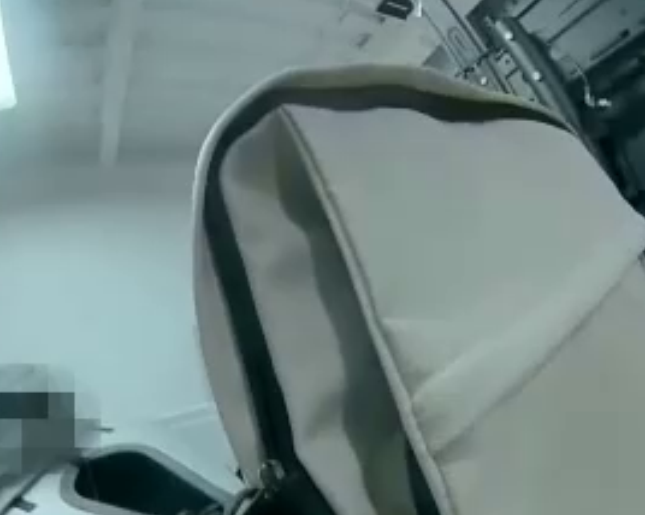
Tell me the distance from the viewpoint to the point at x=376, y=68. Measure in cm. The camera is 20.6 cm from the point at x=376, y=68.
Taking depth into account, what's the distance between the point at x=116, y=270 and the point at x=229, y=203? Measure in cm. Looks like 244.8 cm.
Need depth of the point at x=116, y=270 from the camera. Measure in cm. Roughly 221.3 cm.
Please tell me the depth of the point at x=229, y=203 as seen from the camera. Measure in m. That's 0.143 m.
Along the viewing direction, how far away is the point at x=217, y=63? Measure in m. About 2.478 m from the camera.
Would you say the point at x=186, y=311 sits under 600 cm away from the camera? Yep.
